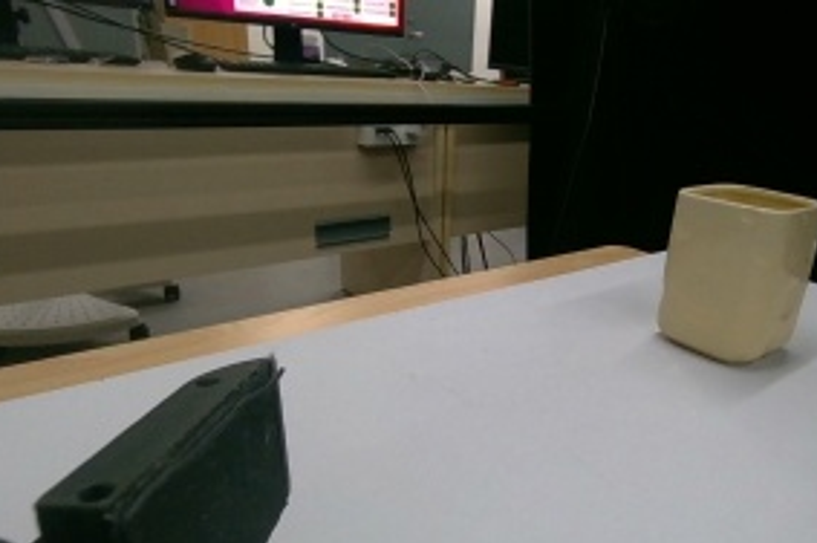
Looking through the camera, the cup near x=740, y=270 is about 16 in away.
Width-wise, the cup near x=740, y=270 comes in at 4 in.
